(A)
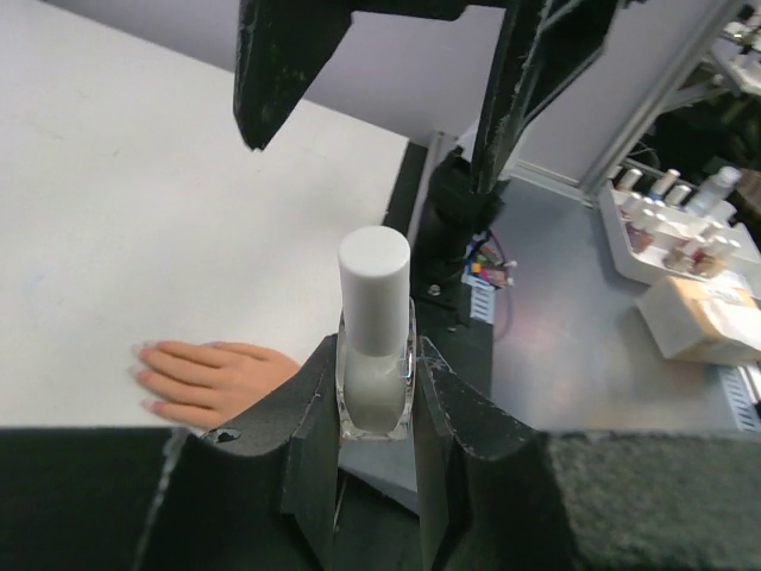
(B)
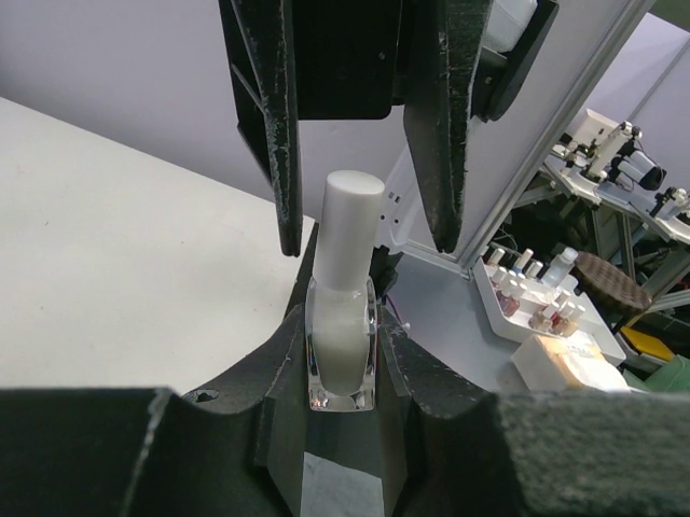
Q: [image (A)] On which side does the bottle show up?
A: right
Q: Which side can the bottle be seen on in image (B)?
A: right
